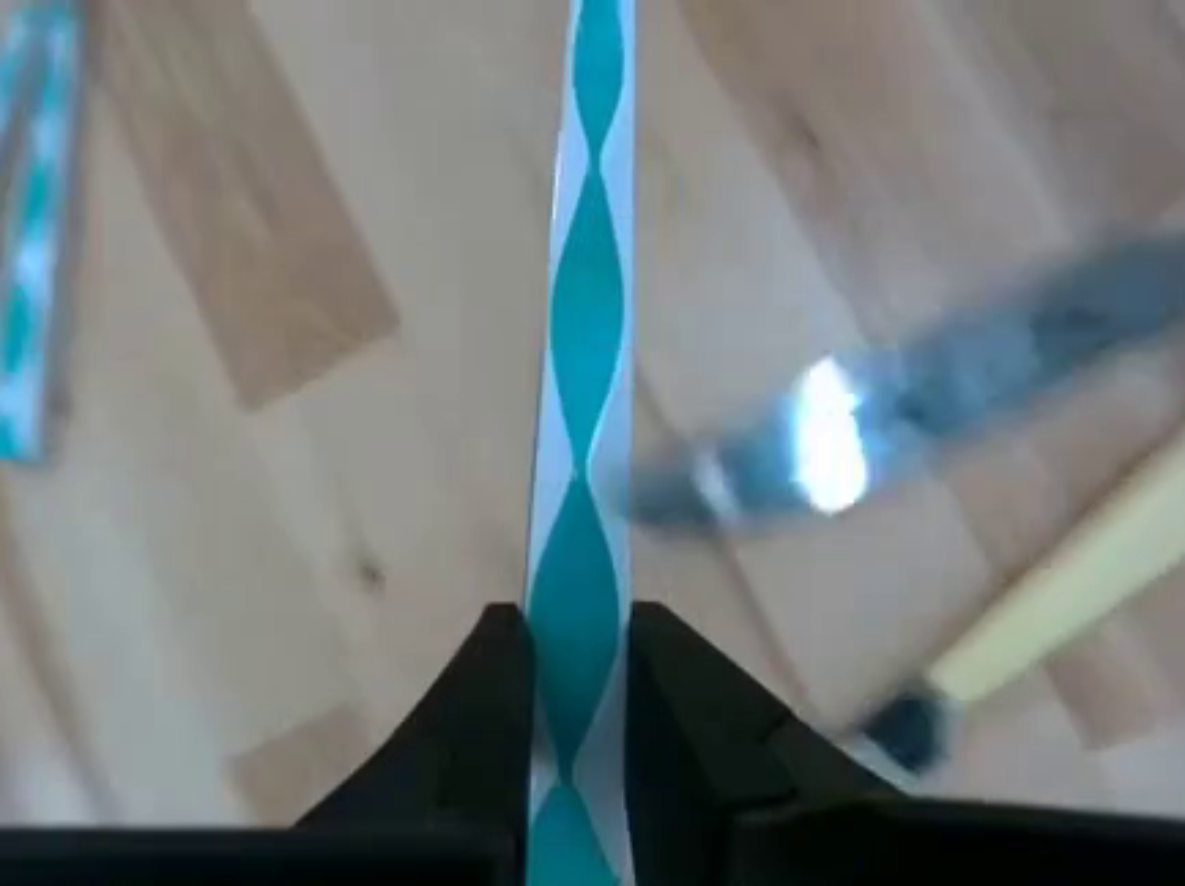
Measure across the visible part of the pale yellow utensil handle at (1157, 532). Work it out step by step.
Real span ~ 1.7 cm
Opposite edges: (1122, 486), (1181, 562)
Apparent span = sqrt((1181 - 1122)**2 + (562 - 486)**2) = 96 px
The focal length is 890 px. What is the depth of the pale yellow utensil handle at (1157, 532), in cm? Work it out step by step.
Depth = focal length * real span / apparent span = 890 * 1.7 / 96 = 15.8 cm
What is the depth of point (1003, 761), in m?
0.173
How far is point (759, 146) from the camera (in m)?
0.187
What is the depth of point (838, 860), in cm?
4.8
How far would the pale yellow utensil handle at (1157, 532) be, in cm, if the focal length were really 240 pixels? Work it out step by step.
Depth = focal length * real span / apparent span = 240 * 1.7 / 96 = 4.2 cm
